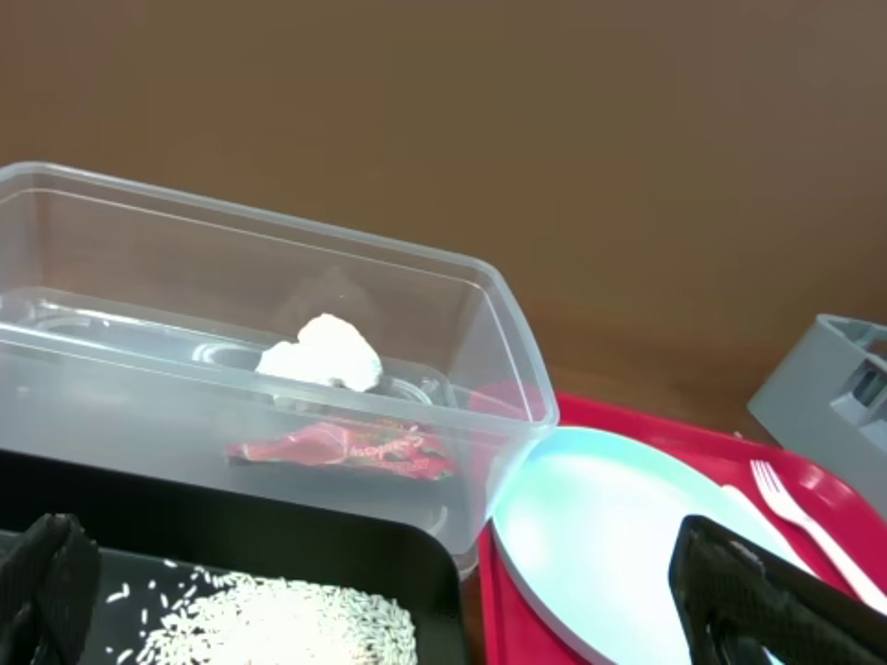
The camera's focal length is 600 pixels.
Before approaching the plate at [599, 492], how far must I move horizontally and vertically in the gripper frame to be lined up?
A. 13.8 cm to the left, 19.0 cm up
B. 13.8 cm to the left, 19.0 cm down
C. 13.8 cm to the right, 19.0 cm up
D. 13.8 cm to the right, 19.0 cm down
D
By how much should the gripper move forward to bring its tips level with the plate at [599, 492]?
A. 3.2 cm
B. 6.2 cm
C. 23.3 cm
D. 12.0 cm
C
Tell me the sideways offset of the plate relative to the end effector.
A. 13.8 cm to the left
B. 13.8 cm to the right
B
